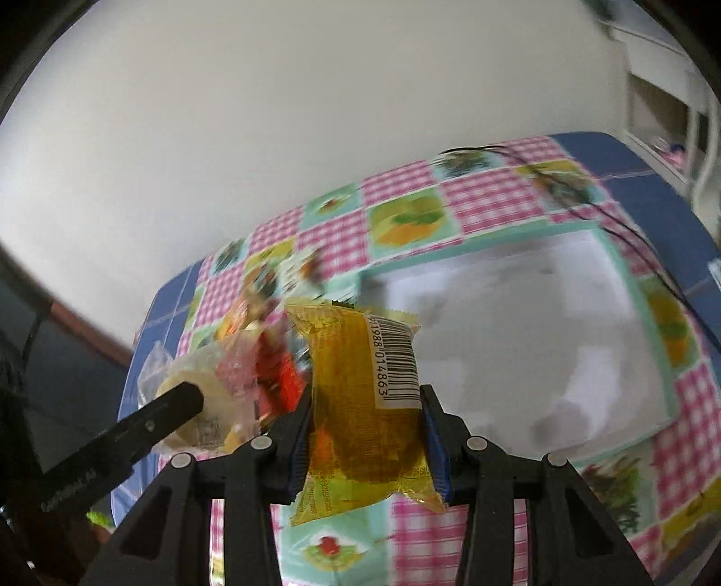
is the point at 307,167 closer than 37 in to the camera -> yes
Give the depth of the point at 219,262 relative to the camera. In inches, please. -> Somewhere near 21.4 in.
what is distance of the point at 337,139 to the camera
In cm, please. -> 41.4 cm from the camera.
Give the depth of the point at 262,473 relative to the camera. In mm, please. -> Roughly 67 mm from the viewpoint.
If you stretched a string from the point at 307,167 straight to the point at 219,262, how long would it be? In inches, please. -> Straight line: 10.9 in.
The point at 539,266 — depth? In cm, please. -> The point at 539,266 sits about 25.7 cm away.
